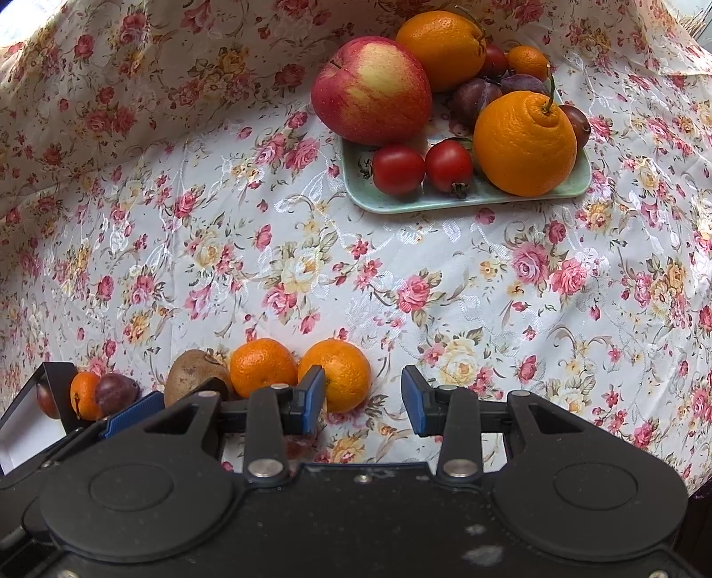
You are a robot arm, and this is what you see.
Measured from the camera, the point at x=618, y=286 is 7.3 in away.
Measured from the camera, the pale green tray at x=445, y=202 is 7.8 in away.
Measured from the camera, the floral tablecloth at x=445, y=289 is 7.8 in away.
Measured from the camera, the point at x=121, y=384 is 7.7 in away.
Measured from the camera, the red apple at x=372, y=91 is 6.1 in away.
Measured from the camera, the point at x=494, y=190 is 8.0 in away.
